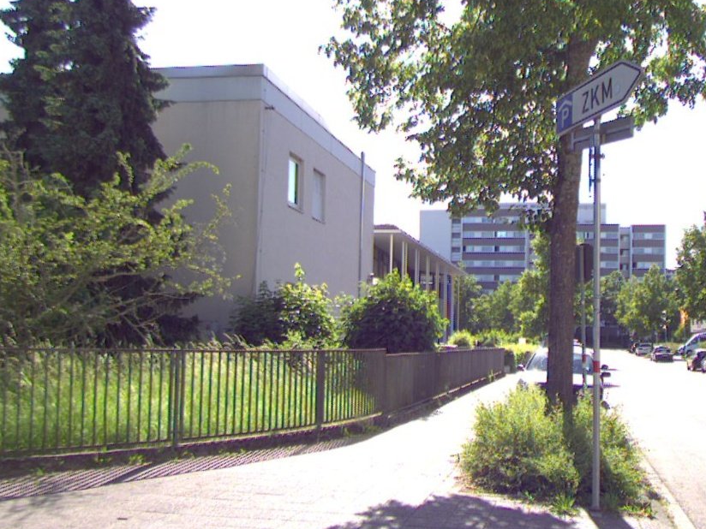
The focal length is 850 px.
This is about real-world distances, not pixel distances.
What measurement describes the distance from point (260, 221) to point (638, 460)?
14065 mm

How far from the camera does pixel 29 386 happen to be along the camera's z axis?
9.84 m

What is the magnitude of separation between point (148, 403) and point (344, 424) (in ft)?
9.81

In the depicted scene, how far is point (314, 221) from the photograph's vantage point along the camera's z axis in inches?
1054

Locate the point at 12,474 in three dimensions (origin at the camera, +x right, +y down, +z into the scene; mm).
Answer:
(-3256, 1958, 8397)

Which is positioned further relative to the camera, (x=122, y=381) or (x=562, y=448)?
(x=122, y=381)

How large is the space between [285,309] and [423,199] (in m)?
8.11

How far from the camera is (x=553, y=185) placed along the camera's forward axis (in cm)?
1048

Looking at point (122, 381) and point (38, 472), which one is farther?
point (122, 381)

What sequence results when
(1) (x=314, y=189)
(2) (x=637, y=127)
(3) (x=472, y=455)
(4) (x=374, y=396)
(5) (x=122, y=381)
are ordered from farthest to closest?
(1) (x=314, y=189), (4) (x=374, y=396), (5) (x=122, y=381), (3) (x=472, y=455), (2) (x=637, y=127)

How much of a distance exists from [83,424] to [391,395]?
20.9ft

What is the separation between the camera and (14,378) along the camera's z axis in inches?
395

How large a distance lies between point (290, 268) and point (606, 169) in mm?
17389

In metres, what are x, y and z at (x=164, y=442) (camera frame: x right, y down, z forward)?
(-2.13, 1.97, 9.83)

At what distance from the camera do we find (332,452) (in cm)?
995

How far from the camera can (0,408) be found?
876cm

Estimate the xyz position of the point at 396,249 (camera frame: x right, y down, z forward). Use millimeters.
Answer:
(2718, -899, 52770)

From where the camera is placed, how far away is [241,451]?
10101mm

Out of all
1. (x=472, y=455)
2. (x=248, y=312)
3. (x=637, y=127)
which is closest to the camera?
(x=637, y=127)

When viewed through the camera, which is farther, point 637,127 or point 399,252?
point 399,252

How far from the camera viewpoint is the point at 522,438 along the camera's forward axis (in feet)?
27.1

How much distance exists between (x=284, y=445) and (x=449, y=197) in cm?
412

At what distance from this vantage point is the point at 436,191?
11.9 meters
